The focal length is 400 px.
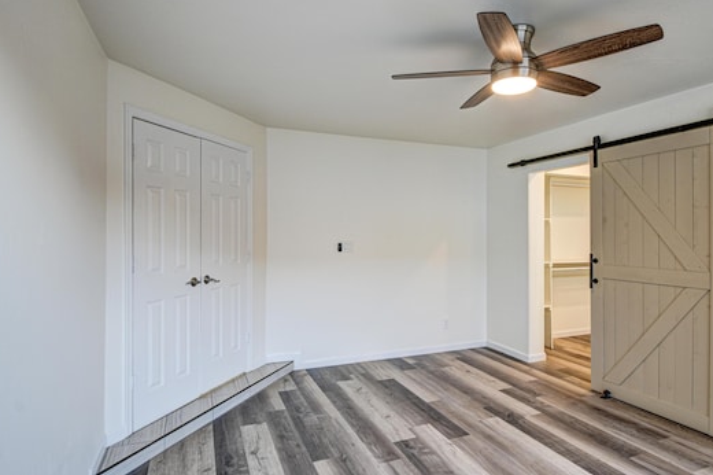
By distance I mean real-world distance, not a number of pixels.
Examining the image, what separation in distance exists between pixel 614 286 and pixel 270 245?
3.29 meters

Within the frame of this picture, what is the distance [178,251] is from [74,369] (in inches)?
49.0

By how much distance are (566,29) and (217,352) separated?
3.52 meters

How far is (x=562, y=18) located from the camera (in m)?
1.87

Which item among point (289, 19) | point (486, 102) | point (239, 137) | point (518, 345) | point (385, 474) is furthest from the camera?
point (518, 345)

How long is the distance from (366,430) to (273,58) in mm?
2650

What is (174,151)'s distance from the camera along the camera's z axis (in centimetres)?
316

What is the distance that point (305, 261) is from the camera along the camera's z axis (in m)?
4.41

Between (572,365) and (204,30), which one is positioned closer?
(204,30)

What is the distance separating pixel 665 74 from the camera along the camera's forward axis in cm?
253

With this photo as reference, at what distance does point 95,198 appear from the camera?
7.95 ft

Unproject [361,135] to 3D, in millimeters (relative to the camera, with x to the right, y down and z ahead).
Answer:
(61, -1141, 4448)

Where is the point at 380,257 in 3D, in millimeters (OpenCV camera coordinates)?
(287, 223, 4676)

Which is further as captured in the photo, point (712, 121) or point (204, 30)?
point (712, 121)

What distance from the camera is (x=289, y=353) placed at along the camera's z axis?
14.3 feet

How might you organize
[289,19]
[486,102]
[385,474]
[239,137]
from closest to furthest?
[289,19] < [385,474] < [486,102] < [239,137]

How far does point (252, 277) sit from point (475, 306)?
2.74m

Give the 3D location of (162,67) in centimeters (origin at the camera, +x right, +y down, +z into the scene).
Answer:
(-128, -113, 273)

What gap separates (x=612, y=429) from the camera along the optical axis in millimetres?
2947

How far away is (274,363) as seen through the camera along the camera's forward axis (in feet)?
14.1

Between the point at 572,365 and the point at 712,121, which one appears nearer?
the point at 712,121

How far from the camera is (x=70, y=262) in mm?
2007

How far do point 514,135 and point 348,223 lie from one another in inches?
81.8
